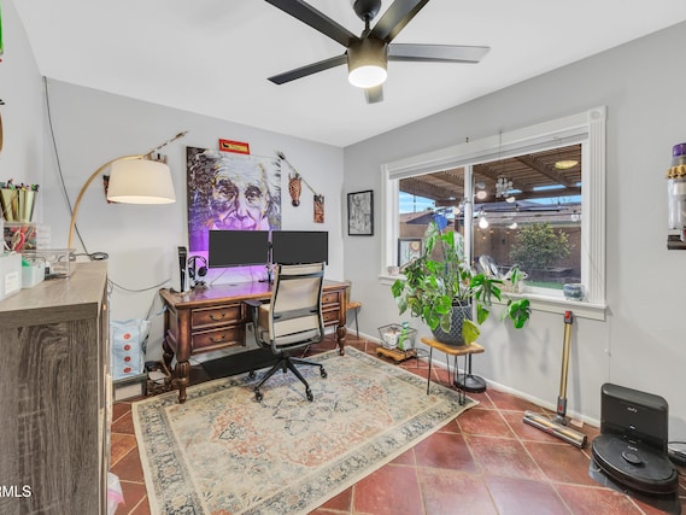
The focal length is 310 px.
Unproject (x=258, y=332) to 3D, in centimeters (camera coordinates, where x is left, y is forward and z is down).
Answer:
(69, 246, 60)

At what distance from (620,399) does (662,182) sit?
50.6 inches

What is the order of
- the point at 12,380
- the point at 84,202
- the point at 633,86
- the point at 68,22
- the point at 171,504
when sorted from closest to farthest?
the point at 12,380 < the point at 171,504 < the point at 68,22 < the point at 633,86 < the point at 84,202

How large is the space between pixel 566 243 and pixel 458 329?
1027 millimetres

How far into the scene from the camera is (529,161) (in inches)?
101

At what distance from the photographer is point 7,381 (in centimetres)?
47

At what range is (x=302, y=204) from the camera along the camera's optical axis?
12.1ft

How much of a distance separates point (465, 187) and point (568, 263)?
104 cm

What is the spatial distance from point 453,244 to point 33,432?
8.13ft

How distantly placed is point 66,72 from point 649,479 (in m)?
4.32

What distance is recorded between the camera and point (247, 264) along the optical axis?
118 inches

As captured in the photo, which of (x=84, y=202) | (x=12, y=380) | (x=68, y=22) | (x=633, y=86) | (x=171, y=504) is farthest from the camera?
(x=84, y=202)

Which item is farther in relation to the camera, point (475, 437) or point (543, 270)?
point (543, 270)

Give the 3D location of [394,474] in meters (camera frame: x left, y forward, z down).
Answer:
(-0.27, 1.66, 1.17)

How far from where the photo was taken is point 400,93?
260 cm

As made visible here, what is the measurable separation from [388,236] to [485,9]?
2216mm

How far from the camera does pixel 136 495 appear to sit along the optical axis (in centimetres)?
145

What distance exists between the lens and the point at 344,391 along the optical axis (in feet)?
8.22

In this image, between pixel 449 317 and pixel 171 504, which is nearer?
pixel 171 504

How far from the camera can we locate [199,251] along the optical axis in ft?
9.62

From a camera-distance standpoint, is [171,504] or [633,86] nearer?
[171,504]

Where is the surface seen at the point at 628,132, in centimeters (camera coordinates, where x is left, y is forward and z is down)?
(-177, 199, -78)

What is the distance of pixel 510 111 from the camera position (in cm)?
251
